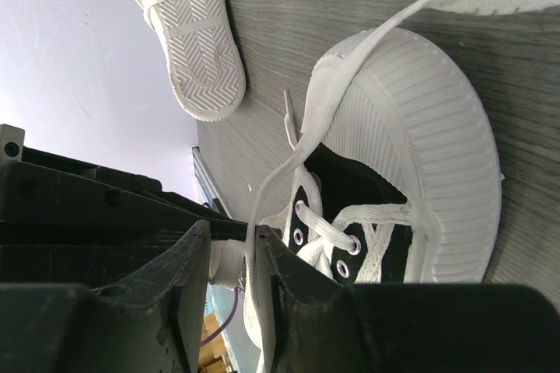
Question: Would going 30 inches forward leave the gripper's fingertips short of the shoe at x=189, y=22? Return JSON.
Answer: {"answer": false}

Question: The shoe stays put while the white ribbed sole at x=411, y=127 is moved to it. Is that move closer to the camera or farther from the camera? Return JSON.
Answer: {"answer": "farther"}

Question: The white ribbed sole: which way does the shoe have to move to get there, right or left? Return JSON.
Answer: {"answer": "right"}

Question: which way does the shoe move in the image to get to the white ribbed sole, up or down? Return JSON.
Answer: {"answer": "down"}

